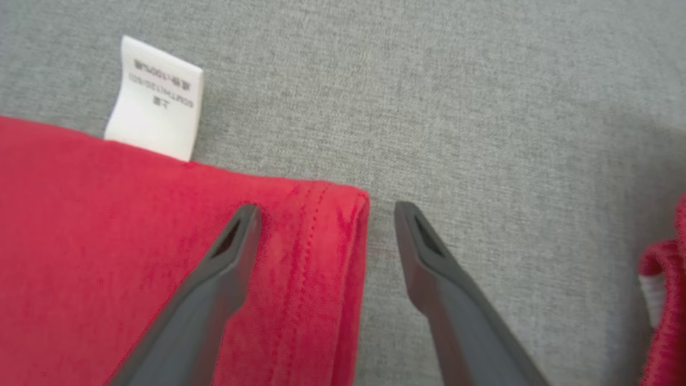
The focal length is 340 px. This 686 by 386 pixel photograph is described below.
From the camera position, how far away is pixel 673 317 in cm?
10.6

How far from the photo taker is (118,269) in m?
0.09

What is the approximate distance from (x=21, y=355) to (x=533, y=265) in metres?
0.16

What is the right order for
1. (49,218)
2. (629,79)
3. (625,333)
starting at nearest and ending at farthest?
(49,218), (625,333), (629,79)

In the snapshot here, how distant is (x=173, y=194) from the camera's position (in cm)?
10.1

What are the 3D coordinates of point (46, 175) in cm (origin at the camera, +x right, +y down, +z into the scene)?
(-9.3, -0.5, 9.6)

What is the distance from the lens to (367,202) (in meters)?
0.11

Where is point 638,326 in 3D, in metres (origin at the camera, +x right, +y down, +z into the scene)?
(0.103, 0.046, 0.122)

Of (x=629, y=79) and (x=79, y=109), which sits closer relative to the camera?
(x=79, y=109)

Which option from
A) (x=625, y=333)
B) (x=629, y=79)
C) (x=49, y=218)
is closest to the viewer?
(x=49, y=218)

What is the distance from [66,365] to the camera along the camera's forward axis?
84 millimetres

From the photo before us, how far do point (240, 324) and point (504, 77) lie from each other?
5.36 inches

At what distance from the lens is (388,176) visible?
119mm

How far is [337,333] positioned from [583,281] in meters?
0.09

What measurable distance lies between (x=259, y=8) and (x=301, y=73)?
3.5 centimetres

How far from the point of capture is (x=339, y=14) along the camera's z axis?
0.446 feet

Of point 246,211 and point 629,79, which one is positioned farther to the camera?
point 629,79

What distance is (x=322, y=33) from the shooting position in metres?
0.13

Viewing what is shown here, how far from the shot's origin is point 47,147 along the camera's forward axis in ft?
0.32

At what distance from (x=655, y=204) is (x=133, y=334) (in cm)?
18.9

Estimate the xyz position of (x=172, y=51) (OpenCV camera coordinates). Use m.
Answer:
(-0.063, -0.053, 0.117)

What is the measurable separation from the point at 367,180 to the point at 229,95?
0.189 ft
